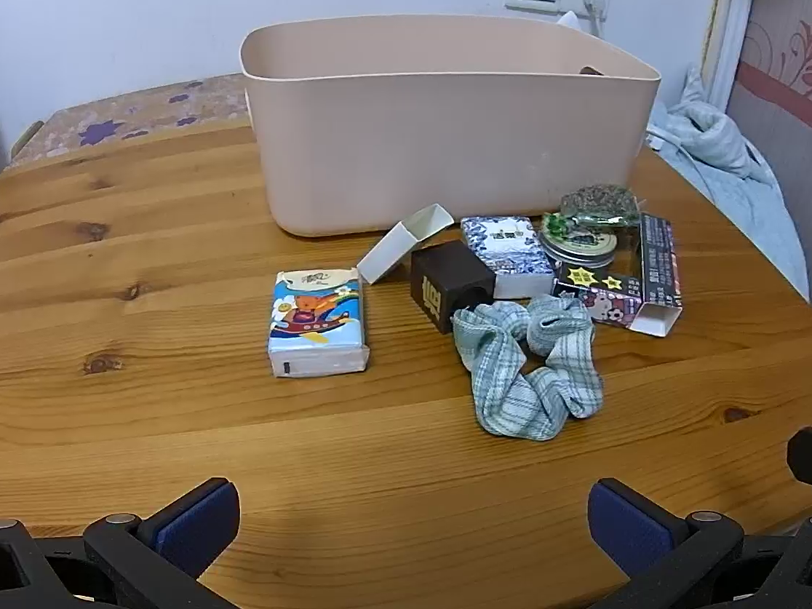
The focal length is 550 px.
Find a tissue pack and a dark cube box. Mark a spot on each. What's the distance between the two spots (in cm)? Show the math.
Tissue pack: pixel (316, 323), depth ≈ 27.0 cm
Dark cube box: pixel (450, 294), depth ≈ 28.0 cm
Gap in the image plane ≈ 6.9 cm
Depth gap = 28.0 − 27.0 = 1.0 cm
Distance = √(gap in the image plane² + depth gap²) = √(6.9² + 1.0²) = 7.0 cm
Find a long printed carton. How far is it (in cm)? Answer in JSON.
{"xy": [650, 278], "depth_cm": 30.8}
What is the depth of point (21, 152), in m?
0.510
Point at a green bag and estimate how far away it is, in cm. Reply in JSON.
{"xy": [599, 205], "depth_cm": 33.9}
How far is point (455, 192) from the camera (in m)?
0.345
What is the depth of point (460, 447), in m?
0.248
